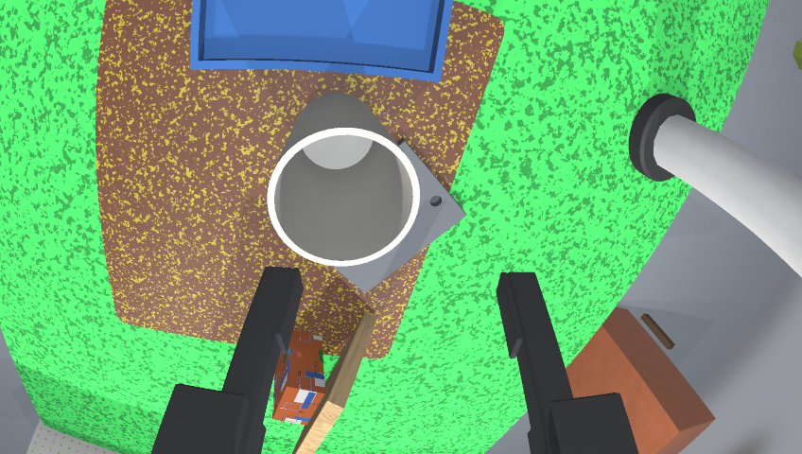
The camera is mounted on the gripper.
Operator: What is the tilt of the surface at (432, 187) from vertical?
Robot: around 90 deg
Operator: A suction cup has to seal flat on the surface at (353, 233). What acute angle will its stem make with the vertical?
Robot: around 88 deg
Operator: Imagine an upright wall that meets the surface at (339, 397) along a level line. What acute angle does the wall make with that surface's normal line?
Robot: around 90 deg
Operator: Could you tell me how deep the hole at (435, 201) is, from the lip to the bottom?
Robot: around 0.7 cm
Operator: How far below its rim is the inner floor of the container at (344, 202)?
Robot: around 11.2 cm
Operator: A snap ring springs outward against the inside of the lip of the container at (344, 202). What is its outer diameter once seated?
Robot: around 6.3 cm
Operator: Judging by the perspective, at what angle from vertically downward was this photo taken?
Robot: around 32 deg
